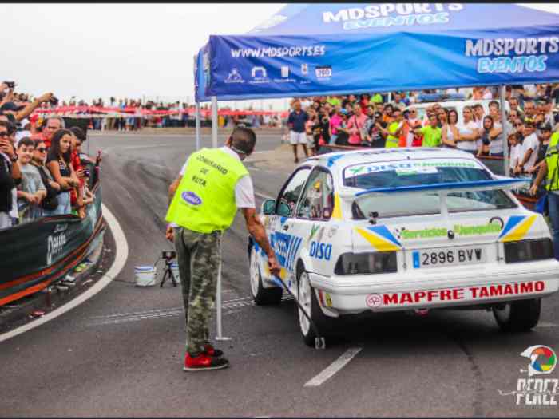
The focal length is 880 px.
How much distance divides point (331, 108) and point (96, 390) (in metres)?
20.9

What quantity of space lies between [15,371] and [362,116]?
1610 centimetres

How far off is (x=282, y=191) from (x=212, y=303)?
9.04 feet

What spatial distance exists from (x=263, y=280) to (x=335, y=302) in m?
2.72

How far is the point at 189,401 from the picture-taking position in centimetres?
596

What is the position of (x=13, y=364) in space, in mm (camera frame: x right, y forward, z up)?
(-2239, 7402, -1303)

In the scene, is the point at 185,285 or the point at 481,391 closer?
the point at 481,391

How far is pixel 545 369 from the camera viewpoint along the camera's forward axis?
21.7ft

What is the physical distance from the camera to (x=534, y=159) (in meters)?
14.0

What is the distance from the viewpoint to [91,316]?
9.59 meters

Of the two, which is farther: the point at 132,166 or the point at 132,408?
the point at 132,166

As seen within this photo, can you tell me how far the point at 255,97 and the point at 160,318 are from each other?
8.55 ft

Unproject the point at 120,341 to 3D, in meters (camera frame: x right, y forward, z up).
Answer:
(-1.48, 8.23, -1.23)

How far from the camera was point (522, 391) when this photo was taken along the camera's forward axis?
6.00m

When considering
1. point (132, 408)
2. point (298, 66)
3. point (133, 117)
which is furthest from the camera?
point (133, 117)

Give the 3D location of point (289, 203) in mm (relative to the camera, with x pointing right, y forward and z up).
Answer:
(104, 9195, 67)

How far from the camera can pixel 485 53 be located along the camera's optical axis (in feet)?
34.5

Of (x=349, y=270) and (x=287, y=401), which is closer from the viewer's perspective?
(x=287, y=401)

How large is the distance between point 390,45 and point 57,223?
15.4 ft

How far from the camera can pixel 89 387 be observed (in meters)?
6.45

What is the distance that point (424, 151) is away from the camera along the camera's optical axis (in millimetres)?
8375

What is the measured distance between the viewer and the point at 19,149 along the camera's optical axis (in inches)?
451

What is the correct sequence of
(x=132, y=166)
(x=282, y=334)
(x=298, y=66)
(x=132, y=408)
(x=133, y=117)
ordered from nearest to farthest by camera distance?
(x=132, y=408), (x=282, y=334), (x=298, y=66), (x=132, y=166), (x=133, y=117)
